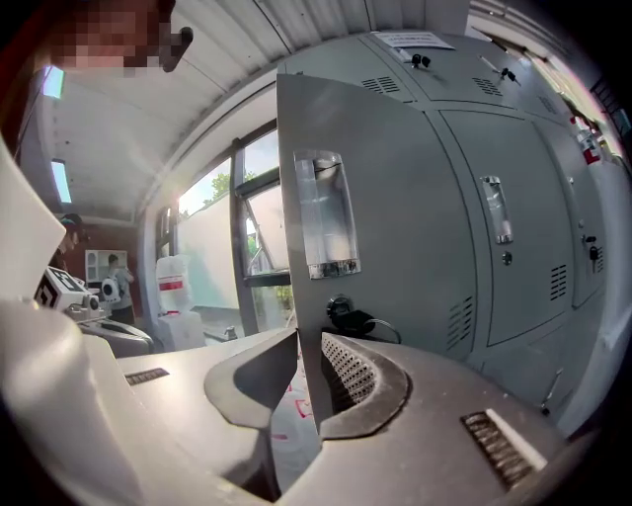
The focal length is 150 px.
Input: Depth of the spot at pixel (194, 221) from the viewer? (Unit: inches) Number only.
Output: 64.2
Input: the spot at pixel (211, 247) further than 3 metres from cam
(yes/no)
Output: No.
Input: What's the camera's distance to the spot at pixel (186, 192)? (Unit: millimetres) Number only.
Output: 1765
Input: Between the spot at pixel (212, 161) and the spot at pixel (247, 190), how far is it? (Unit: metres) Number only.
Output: 0.957
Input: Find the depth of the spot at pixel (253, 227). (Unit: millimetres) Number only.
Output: 1319
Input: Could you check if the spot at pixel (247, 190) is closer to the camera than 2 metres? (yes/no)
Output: Yes.
